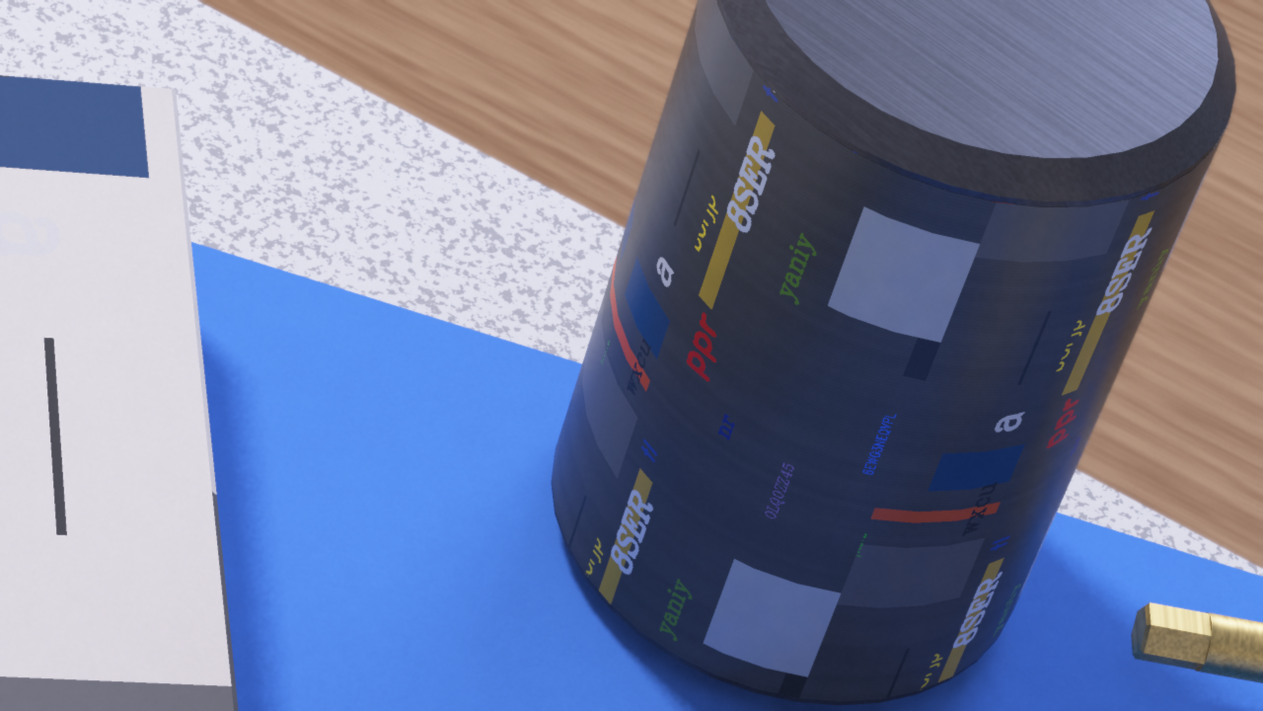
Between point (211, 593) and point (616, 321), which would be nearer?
point (211, 593)

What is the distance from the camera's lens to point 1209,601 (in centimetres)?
65.6

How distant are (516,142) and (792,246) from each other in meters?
1.24

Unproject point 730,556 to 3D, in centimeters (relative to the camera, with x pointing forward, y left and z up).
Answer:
(59.9, -1.4, -2.9)

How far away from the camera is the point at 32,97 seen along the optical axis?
2.030 feet

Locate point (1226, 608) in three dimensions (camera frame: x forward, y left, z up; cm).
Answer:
(65.6, -9.3, -4.0)

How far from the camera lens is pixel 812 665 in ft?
2.00

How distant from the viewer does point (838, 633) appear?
1.985ft

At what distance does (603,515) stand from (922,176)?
0.09 metres

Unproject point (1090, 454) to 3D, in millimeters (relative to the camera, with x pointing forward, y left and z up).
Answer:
(1743, -191, -41)

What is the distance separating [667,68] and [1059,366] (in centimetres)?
129.0

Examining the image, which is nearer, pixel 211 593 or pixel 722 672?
pixel 211 593

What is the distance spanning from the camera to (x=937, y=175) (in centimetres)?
54.6

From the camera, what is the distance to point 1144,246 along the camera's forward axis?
0.57m

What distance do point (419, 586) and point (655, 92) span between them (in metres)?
1.24

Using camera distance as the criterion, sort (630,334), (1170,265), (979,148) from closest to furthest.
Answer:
1. (979,148)
2. (630,334)
3. (1170,265)

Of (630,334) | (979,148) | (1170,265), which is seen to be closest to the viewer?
(979,148)

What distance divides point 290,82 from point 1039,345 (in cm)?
17.3

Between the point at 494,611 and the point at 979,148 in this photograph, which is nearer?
the point at 979,148

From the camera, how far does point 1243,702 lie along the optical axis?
642 mm

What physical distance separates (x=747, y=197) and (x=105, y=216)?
0.10 metres

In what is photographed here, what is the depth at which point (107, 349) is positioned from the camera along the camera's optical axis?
0.59 metres

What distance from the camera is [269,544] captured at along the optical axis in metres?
0.62
